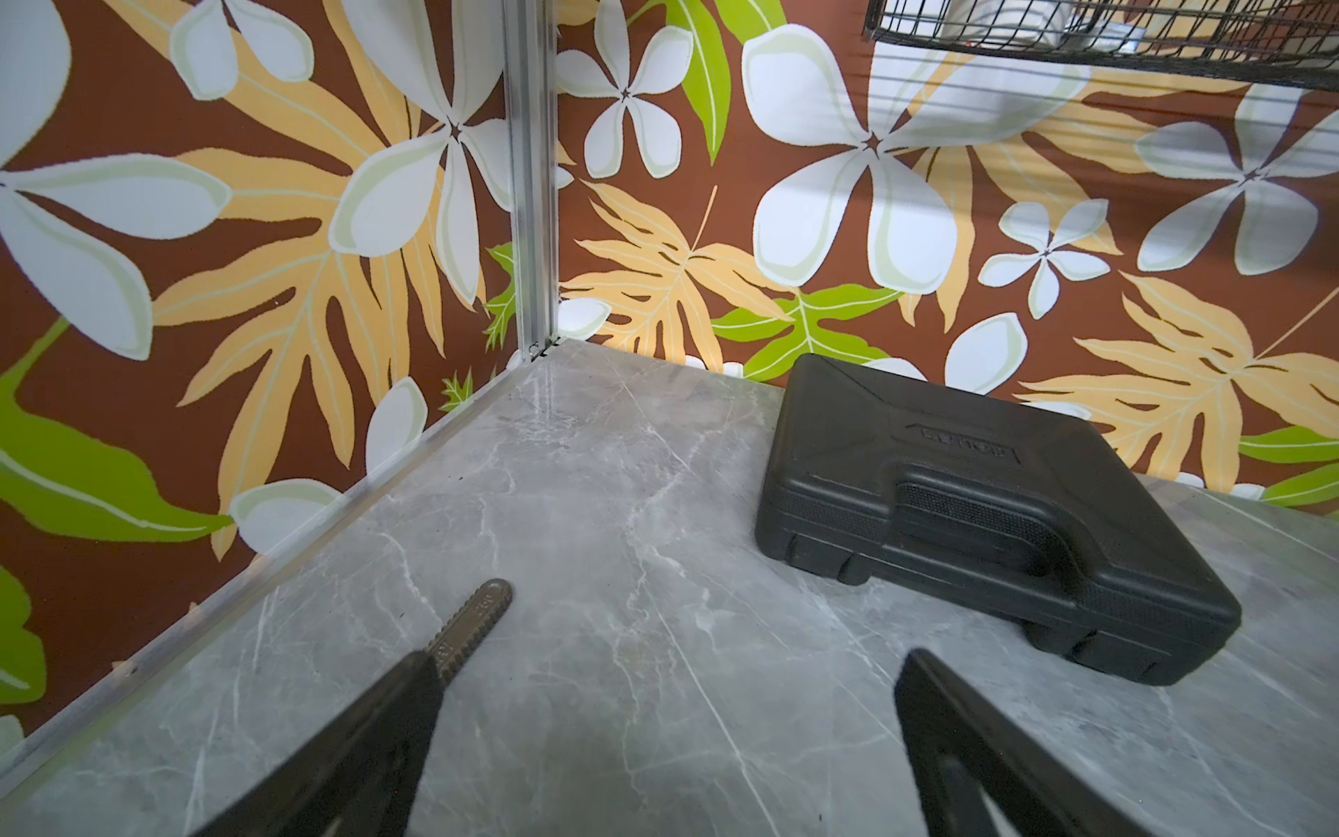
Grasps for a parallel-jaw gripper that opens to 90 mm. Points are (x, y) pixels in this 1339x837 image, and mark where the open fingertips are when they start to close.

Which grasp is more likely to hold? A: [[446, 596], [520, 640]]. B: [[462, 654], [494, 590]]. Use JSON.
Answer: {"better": "A", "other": "too_narrow"}

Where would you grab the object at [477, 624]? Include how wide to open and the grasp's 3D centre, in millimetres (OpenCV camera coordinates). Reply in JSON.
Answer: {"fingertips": [[442, 612], [506, 642]], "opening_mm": 39, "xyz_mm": [-98, 102, 240]}

